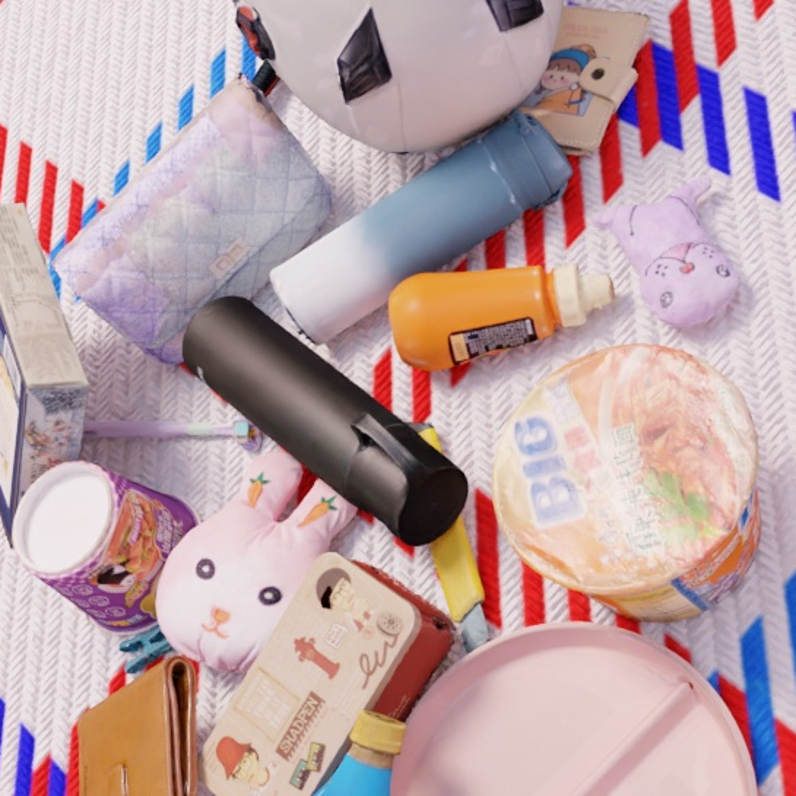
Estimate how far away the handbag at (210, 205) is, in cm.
97.3
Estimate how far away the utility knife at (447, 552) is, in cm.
88.0
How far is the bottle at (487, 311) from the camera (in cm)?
90.0
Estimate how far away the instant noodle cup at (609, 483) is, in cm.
78.4
